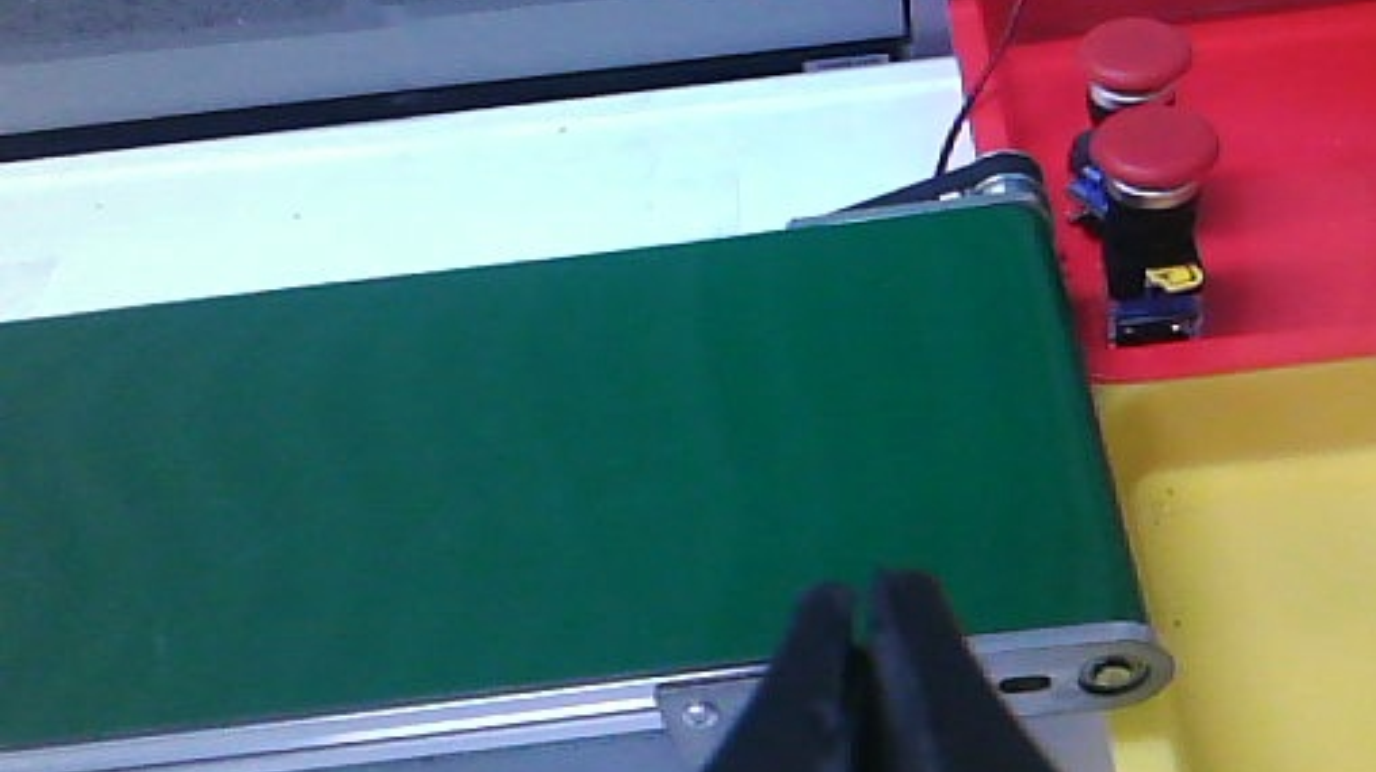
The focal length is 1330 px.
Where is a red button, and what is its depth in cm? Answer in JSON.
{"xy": [1152, 147], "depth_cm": 40.0}
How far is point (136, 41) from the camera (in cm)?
56.5
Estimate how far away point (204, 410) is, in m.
0.37
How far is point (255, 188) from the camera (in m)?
0.57
